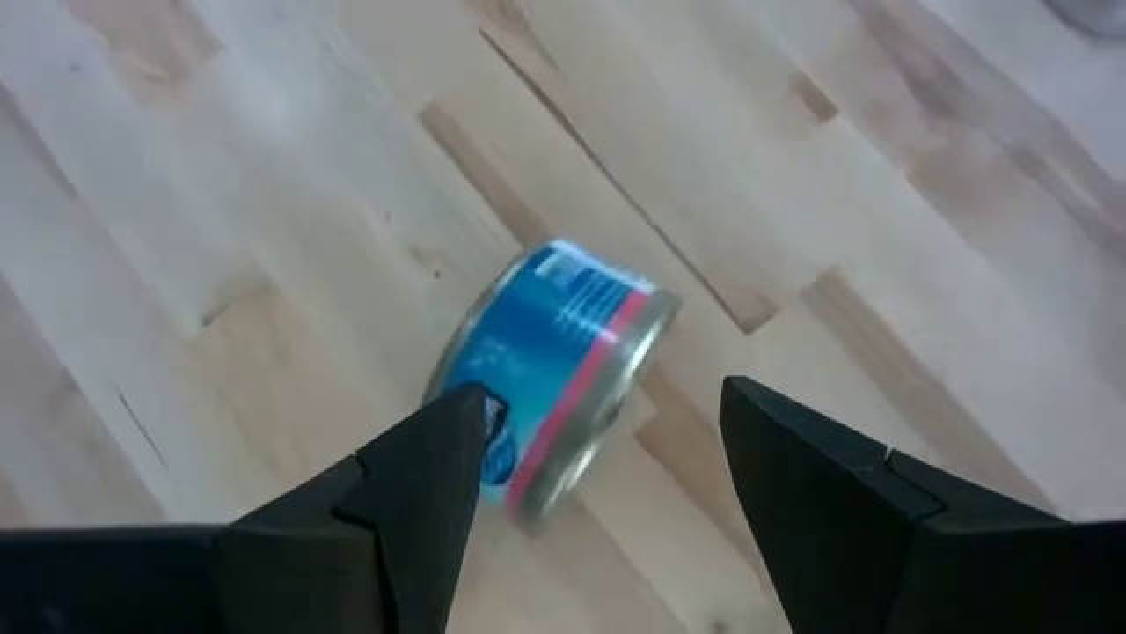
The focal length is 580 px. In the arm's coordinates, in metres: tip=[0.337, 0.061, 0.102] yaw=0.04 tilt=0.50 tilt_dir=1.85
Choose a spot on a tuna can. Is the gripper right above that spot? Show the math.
Tuna can: pixel (565, 324)
Where the gripper would land: (620, 405)
Gap right in the picture ≈ -0.013 m
Gap up in the picture ≈ 0.021 m
Picture right, in the arm's axes = (cos(yaw), sin(yaw)) = (cos(0.04), sin(0.04)) = (0.999, 0.040)
Picture up, in the arm's axes = (-sin(yaw), cos(yaw)) = (-0.040, 0.999)
Move = gap right * picture right + gap up * picture up = -0.013 * (0.999, 0.040) + 0.021 * (-0.040, 0.999) = (-0.014, 0.020) m
Goal = tip + move = (0.337, 0.061) + (-0.014, 0.020) = (0.323, 0.081) m
Length of the move = sqrt((-0.014)^2 + 0.020^2) = 0.024 m
Lined up (within 0.02 m)? 0.024 >= 0.02, so no
